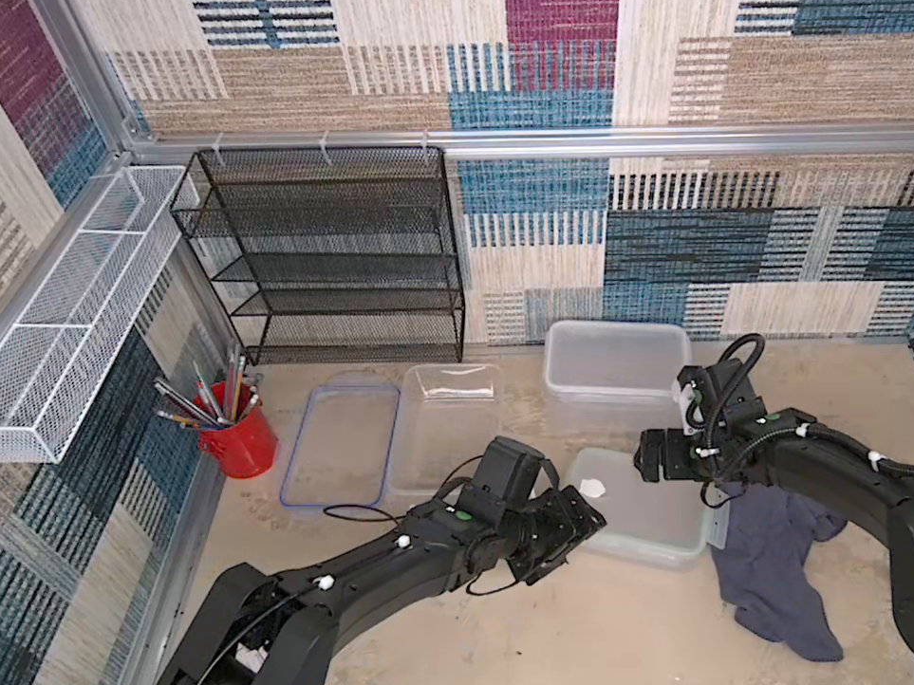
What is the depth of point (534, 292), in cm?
118.3
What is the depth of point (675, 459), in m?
0.887
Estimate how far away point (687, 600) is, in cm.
94.3
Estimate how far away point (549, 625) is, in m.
0.926
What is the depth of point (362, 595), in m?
0.532
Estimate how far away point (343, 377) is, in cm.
120.0
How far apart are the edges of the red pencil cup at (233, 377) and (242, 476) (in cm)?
15.3
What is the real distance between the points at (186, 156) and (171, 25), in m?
0.151
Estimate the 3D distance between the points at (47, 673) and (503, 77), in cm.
87.7
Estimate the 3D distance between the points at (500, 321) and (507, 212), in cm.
20.8
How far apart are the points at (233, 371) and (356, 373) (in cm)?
21.7
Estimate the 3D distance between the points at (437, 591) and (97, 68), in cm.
75.6
